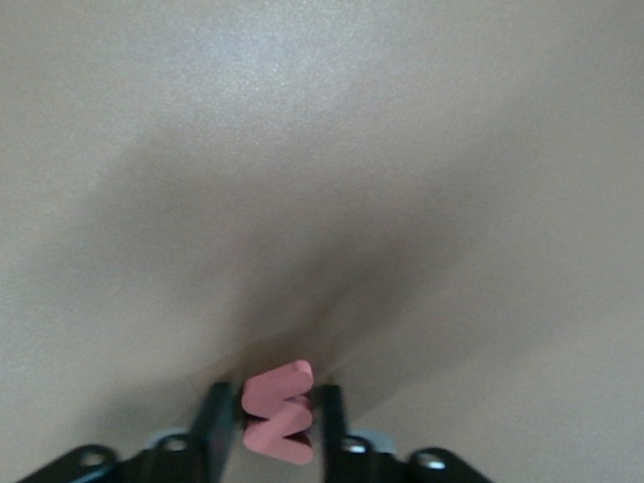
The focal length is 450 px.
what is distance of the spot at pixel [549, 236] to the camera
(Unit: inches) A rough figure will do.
6
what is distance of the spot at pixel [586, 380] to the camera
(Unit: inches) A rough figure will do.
6
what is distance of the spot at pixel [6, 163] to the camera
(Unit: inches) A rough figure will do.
5
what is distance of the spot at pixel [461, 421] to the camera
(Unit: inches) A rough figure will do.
6
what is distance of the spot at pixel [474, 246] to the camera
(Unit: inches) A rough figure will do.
6
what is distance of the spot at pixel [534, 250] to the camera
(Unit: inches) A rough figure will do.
6
